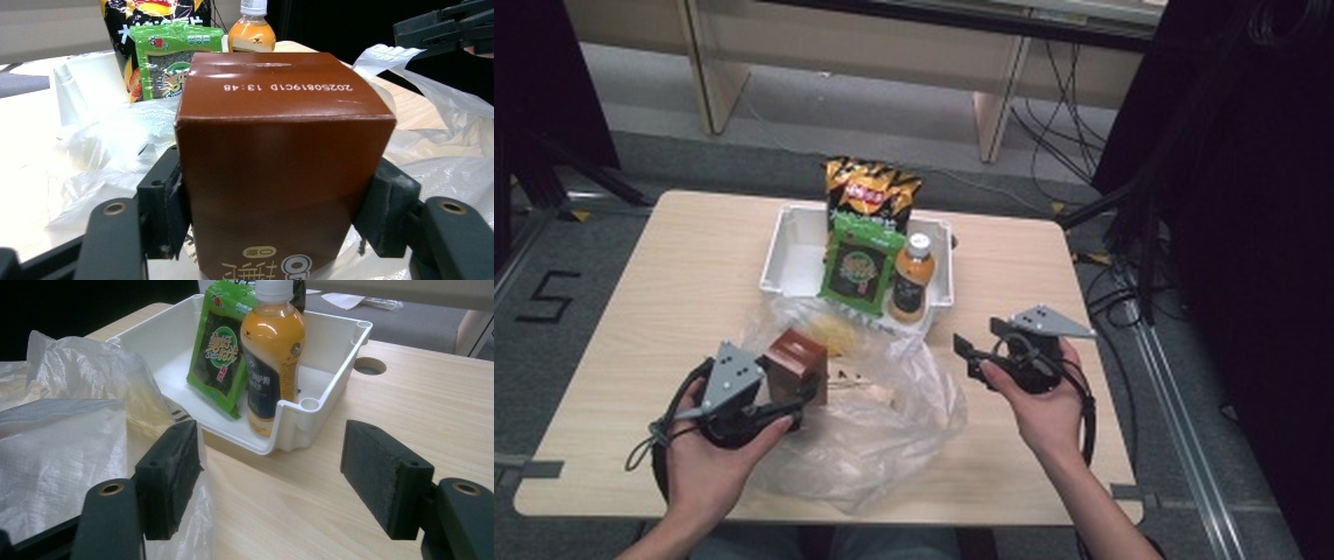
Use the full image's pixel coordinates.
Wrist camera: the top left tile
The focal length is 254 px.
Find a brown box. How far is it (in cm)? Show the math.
Position in the image: (282, 162)
Endpoints: (182, 166), (376, 166)
Apparent span = 376 − 182 = 194 px
Actual span ≈ 5.4 cm
Depth = focal length × actual span / apparent span = 254 × 5.4 / 194 = 7.1 cm
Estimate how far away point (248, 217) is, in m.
0.081
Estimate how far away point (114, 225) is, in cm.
6.0
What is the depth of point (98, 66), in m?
0.362
